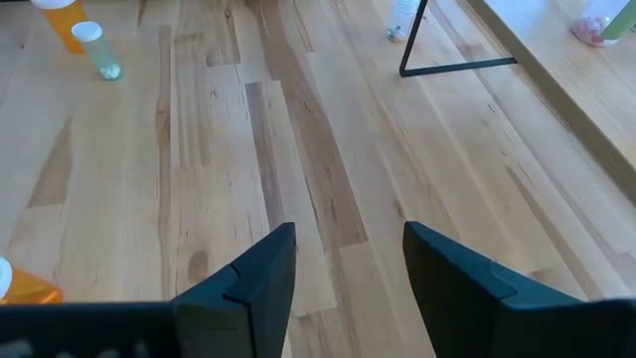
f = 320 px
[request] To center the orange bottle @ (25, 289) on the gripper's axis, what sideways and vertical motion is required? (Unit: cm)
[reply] left 22.8 cm; down 10.1 cm
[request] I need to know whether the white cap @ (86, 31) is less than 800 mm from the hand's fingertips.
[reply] yes
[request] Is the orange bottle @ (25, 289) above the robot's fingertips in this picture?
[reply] no
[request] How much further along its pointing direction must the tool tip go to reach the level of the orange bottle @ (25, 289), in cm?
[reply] about 9.3 cm
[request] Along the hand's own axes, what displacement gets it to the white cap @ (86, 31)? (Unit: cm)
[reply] left 26.8 cm; up 8.5 cm; forward 28.3 cm
